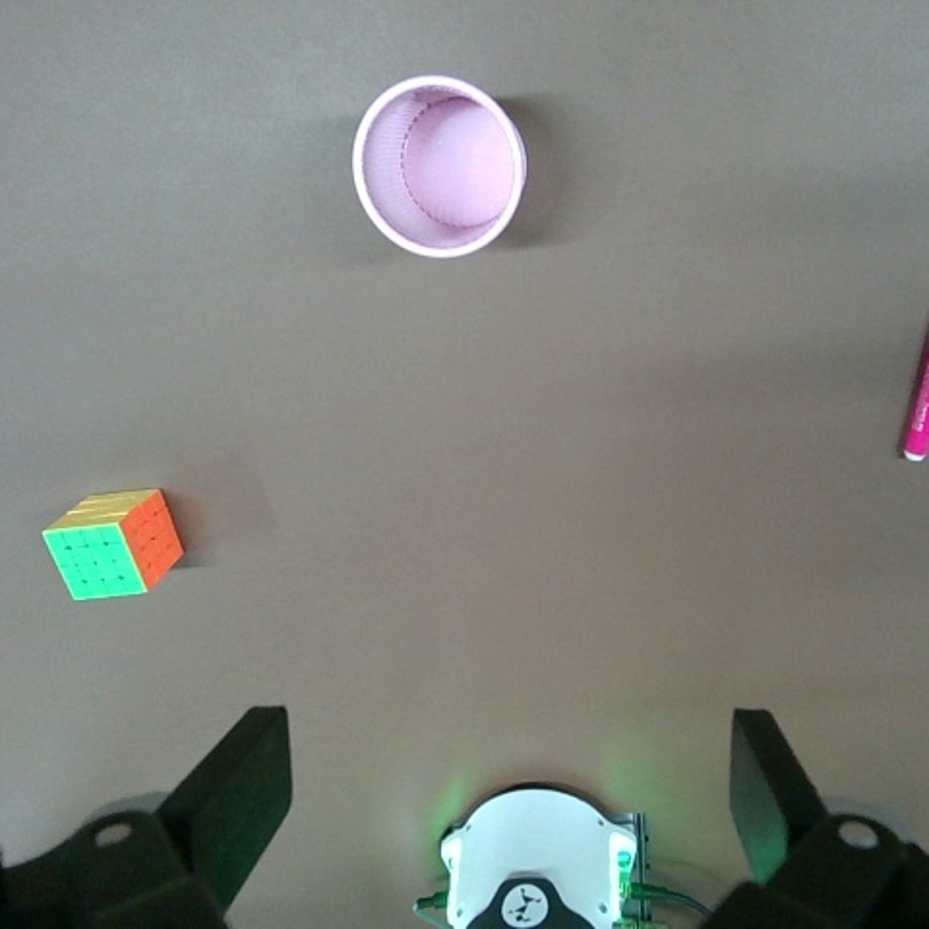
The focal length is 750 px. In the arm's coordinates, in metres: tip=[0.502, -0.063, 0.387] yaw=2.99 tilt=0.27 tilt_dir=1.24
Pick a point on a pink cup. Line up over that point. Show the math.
Pink cup: pixel (438, 149)
Going straight down, the gripper lands at: (568, 367)
Gap right in the picture: about -0.081 m
Gap up in the picture: about 0.143 m
Picture right, in the arm's axes = (cos(yaw), sin(yaw)) = (cos(2.99), sin(2.99)) = (-0.989, 0.151)
Picture up, in the arm's axes = (-sin(yaw), cos(yaw)) = (-0.151, -0.989)
Move = gap right * picture right + gap up * picture up = -0.081 * (-0.989, 0.151) + 0.143 * (-0.151, -0.989) = (0.059, -0.154) m
New position = tip + move = (0.502, -0.063) + (0.059, -0.154) = (0.561, -0.217) m
Length of the move = sqrt(0.059^2 + (-0.154)^2) = 0.165 m
Lined up before the move (within 0.02 m)? 0.165 >= 0.02, so no
